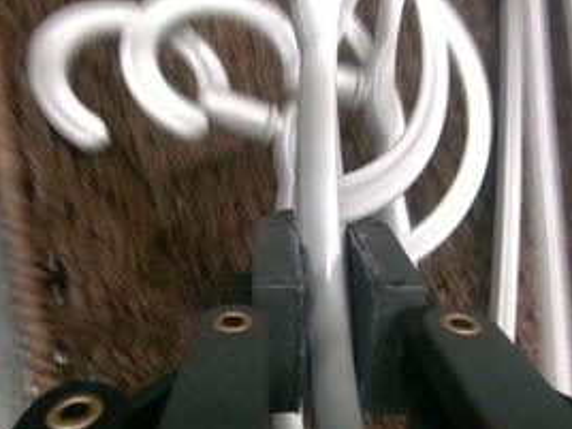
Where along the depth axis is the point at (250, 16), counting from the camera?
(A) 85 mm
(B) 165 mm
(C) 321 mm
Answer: B
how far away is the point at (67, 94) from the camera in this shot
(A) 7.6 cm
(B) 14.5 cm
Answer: B
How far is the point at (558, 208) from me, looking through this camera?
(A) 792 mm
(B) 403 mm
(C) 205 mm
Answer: C
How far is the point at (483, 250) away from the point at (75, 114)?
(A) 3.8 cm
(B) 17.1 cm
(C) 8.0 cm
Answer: B
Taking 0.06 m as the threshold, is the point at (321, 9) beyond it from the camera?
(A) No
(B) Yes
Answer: B
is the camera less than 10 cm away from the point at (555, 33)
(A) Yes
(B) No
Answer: B
